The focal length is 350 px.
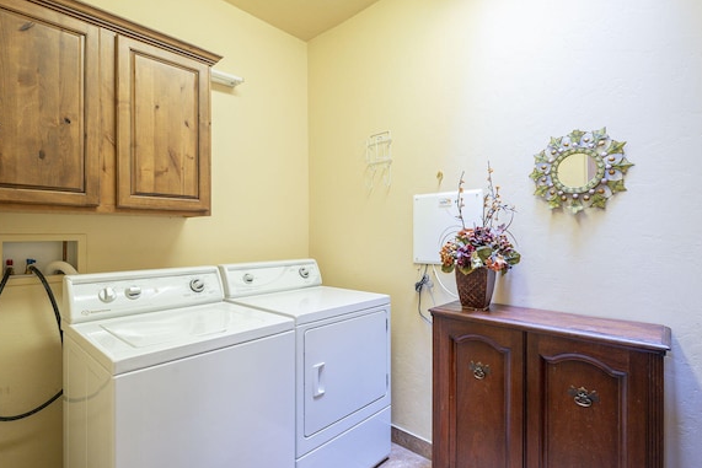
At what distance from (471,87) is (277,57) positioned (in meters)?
1.43

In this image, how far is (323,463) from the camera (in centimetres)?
157

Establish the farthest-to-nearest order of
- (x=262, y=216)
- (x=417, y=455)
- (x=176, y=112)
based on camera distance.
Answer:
(x=262, y=216) > (x=417, y=455) > (x=176, y=112)

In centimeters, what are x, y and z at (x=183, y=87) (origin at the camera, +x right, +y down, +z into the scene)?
(-82, -71, 170)

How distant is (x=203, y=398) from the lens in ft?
3.82

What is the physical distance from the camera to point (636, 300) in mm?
1449

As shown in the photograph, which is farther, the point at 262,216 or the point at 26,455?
the point at 262,216

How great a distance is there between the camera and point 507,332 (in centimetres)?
141

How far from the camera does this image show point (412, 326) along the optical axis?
83.2 inches

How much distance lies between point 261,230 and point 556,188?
5.73 ft

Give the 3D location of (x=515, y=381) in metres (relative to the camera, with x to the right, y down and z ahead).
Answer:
(0.64, 0.57, 1.39)

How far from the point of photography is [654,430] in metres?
1.14

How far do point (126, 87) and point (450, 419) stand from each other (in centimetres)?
203

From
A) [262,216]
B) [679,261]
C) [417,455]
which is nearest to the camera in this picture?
[679,261]

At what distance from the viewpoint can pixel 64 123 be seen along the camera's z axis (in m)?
1.35

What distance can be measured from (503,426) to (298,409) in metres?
0.83

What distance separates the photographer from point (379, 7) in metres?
2.30

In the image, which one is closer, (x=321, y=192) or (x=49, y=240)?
(x=49, y=240)

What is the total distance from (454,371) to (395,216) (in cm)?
98

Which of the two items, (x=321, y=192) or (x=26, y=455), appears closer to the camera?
(x=26, y=455)

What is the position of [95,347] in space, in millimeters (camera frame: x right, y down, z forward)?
(-830, 367, 1100)

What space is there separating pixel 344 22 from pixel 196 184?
5.31 feet

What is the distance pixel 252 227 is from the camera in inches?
93.4
